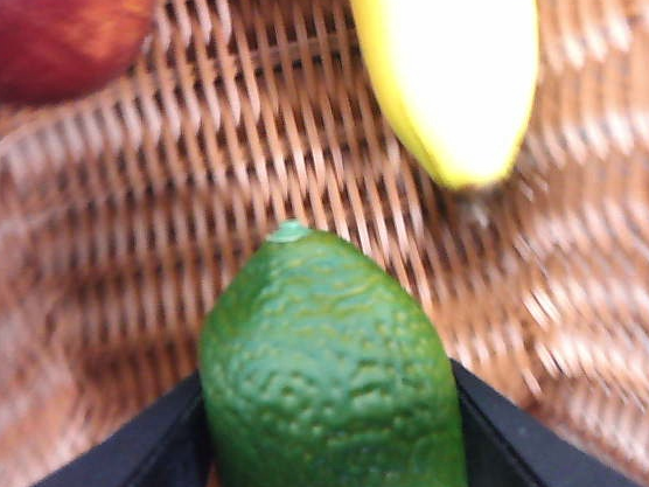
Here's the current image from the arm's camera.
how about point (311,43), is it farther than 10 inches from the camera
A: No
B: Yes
A

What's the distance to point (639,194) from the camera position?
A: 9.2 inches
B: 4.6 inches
B

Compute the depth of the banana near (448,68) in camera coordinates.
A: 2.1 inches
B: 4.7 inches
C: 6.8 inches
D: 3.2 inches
B

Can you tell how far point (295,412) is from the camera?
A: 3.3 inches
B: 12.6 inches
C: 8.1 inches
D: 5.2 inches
A

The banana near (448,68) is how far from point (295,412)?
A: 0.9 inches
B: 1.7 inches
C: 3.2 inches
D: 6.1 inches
C

